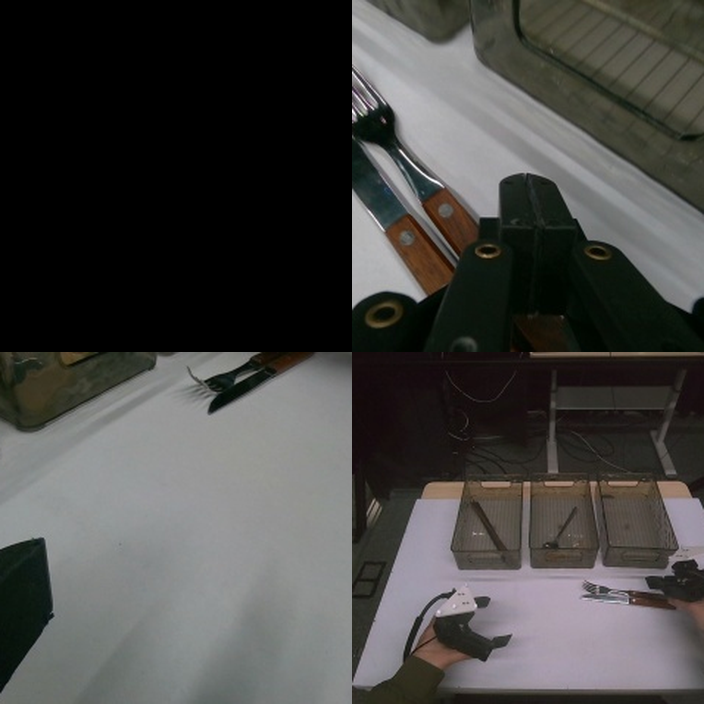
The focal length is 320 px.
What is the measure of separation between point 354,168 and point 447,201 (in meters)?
0.052

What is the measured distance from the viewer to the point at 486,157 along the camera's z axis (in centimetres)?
14.9

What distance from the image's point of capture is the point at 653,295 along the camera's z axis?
5.9 cm

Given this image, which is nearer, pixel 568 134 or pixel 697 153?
pixel 697 153

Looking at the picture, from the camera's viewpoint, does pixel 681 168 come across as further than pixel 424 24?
No

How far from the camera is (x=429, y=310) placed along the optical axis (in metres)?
0.060

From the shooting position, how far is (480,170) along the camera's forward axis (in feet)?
0.477

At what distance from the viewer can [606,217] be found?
138mm

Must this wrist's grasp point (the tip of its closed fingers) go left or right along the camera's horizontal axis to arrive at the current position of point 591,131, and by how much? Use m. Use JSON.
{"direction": "right", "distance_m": 0.032}

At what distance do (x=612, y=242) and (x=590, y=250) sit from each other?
0.064m

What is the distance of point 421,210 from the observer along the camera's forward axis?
0.443ft

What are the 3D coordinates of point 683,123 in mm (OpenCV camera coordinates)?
(52, -18, 115)

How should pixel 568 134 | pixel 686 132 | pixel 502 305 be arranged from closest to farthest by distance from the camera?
1. pixel 502 305
2. pixel 686 132
3. pixel 568 134

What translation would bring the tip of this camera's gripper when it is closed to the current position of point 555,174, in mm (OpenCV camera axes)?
(16, -8, 34)

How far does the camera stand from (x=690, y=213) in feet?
0.458

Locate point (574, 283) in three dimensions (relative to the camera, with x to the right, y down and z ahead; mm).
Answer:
(10, 23, 69)

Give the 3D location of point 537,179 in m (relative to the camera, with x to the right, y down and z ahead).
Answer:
(0.003, 0.001, 0.097)

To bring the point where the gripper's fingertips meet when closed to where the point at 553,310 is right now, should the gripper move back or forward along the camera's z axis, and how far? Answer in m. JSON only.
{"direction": "back", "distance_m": 0.032}

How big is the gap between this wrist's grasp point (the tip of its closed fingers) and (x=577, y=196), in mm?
38

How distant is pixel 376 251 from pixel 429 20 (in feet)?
0.407

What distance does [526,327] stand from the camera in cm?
9.0

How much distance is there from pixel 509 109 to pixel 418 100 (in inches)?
1.89

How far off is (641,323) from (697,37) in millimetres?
75

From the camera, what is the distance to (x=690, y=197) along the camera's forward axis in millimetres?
136

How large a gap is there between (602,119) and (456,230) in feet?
0.247

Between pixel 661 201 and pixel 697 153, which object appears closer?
pixel 697 153

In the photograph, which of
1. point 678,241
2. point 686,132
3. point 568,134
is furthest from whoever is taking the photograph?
point 568,134
